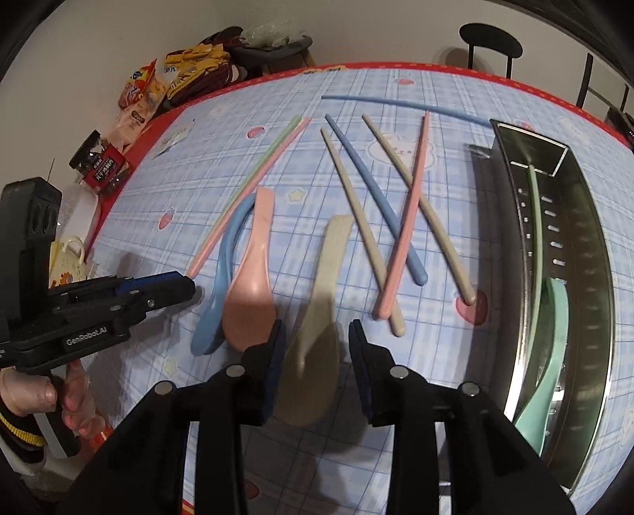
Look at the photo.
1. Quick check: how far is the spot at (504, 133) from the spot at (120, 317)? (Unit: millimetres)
approx. 313 mm
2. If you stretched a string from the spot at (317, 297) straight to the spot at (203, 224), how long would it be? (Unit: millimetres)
approx. 153 mm
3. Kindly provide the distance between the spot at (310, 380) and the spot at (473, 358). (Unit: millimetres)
approx. 101 mm
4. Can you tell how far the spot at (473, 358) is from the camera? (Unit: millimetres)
approx. 120 mm
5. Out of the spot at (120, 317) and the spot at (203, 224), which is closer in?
the spot at (120, 317)
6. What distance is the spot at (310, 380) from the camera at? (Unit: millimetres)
approx. 127 mm
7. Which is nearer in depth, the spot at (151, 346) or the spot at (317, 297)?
the spot at (317, 297)
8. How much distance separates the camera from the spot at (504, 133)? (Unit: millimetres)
approx. 143 mm
